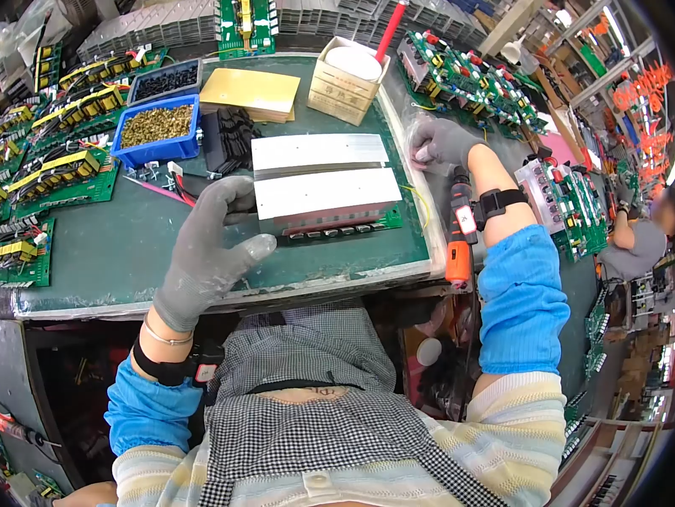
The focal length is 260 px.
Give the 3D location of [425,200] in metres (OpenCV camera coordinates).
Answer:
(0.153, -0.090, 0.422)

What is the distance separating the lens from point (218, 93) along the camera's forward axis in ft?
1.12

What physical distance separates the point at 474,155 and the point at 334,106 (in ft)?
0.81

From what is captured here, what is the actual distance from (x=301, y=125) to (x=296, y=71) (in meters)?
0.15

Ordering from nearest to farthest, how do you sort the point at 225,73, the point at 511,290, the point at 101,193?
the point at 511,290 < the point at 101,193 < the point at 225,73

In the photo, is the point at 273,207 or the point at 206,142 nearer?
the point at 273,207

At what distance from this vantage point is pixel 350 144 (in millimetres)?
309

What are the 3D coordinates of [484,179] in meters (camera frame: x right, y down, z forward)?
(0.197, -0.097, 0.297)

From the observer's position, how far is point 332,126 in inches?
16.56

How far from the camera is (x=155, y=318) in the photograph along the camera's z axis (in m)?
0.22

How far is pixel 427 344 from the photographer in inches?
30.75

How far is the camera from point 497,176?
289mm

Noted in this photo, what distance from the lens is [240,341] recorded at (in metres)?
0.46

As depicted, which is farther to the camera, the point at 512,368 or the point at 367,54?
the point at 367,54

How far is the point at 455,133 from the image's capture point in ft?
1.10

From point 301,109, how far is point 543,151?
0.57m

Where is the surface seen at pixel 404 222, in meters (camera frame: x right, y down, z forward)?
(0.108, -0.049, 0.406)

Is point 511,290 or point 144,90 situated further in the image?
point 144,90

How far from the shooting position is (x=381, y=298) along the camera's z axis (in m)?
0.84

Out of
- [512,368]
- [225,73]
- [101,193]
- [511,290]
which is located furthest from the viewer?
[225,73]

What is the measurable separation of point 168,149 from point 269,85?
0.665 feet

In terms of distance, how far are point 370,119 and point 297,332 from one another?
430mm

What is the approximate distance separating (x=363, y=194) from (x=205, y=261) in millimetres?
186
